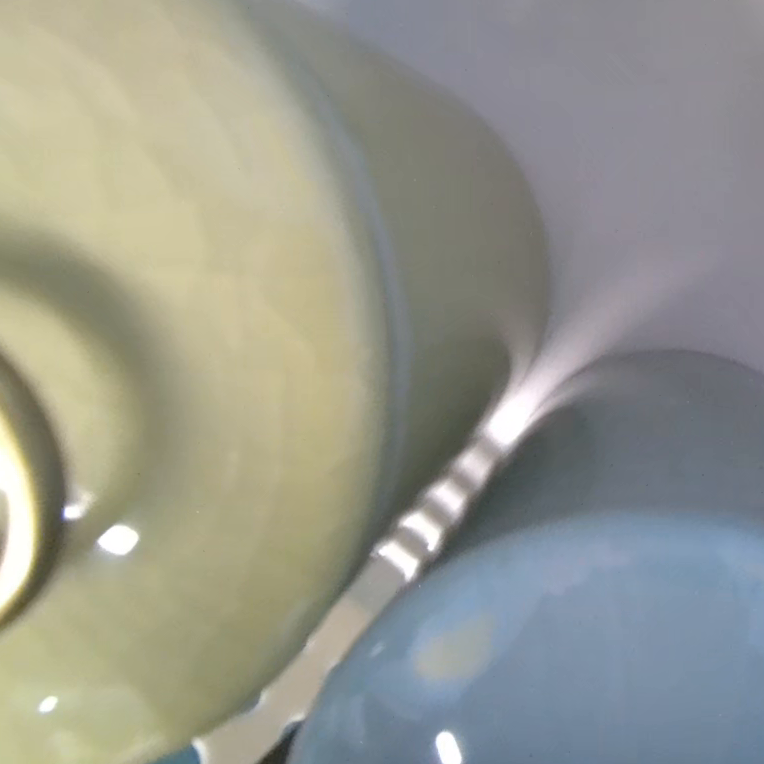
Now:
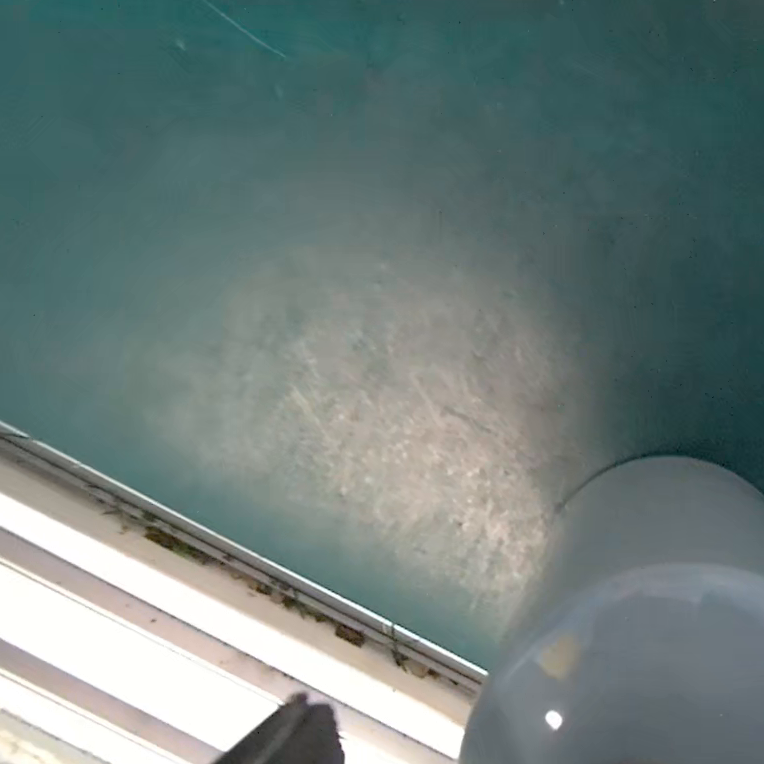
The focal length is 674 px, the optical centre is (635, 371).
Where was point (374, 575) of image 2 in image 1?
out of view
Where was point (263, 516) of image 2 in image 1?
out of view
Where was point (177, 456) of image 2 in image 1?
out of view
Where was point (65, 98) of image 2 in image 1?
out of view
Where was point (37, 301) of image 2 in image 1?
out of view
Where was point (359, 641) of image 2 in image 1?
out of view
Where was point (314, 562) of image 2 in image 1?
out of view
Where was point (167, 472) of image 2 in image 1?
out of view
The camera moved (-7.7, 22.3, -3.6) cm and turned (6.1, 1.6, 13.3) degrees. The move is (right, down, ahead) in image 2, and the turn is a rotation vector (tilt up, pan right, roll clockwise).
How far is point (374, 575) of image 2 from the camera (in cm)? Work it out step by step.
In image 1: out of view, so can't triangulate
Estimated depth: about 20.0 cm
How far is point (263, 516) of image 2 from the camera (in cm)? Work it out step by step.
In image 1: out of view, so can't triangulate
Estimated depth: about 19.8 cm
